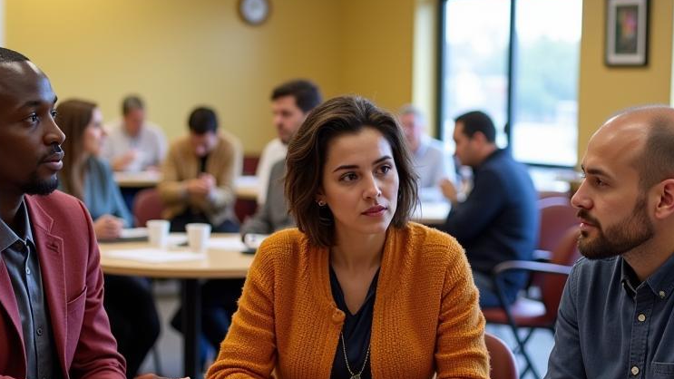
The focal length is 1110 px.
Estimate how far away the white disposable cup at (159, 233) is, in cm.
477.0
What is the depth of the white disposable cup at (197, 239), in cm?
473.0
